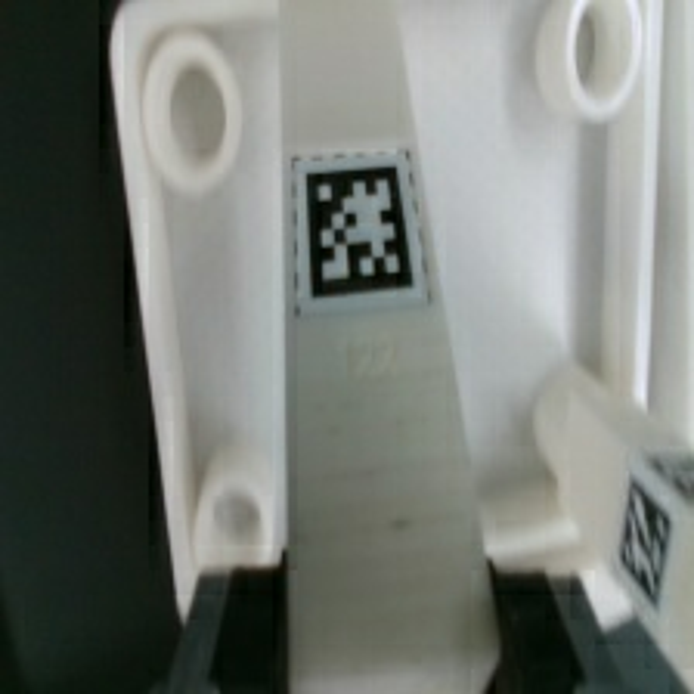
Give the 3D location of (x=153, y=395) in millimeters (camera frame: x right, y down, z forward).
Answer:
(-86, 13, 212)

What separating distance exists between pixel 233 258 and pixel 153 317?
36 millimetres

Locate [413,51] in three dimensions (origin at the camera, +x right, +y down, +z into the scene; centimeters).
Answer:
(2.6, -7.0, 21.0)

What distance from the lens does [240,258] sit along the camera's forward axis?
0.210 metres

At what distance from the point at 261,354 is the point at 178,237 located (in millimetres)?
45

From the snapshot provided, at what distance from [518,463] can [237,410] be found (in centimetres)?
13.7

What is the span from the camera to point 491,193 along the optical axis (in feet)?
0.732

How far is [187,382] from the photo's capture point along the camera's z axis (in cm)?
21.4

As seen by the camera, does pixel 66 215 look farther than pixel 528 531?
No

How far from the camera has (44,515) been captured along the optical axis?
21.6 cm

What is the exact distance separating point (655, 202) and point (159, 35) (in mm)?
224

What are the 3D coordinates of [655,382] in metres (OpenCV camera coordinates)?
(0.149, 0.011, 0.241)

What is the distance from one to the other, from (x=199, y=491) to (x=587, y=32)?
209 mm

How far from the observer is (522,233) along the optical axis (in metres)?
0.228

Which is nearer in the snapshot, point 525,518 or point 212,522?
point 212,522

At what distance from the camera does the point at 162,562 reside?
0.227m

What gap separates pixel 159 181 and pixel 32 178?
50 millimetres

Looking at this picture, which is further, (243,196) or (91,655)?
(91,655)

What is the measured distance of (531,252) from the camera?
0.753 feet

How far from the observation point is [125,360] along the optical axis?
0.697 feet

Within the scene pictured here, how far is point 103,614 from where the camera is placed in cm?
22.6
